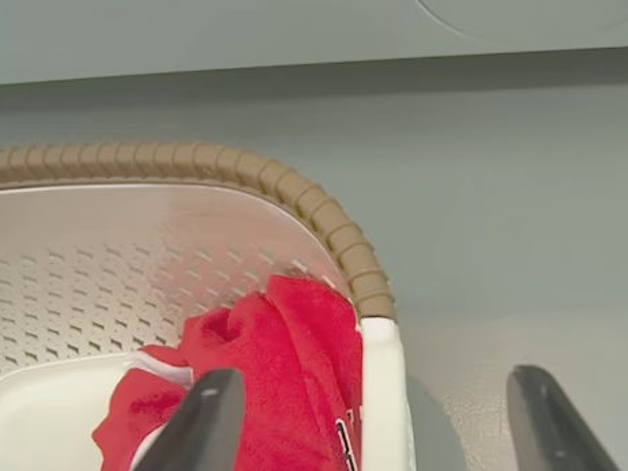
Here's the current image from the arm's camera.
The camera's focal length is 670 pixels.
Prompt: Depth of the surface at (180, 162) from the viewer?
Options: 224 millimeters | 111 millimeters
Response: 224 millimeters

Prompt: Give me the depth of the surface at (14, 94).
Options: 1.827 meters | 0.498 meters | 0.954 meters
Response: 0.498 meters

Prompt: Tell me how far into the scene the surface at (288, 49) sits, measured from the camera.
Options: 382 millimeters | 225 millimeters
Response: 382 millimeters

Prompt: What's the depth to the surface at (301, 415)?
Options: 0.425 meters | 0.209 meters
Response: 0.209 meters

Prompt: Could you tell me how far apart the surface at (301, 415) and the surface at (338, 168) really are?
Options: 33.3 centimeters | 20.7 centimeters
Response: 20.7 centimeters

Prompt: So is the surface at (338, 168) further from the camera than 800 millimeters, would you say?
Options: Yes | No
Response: No

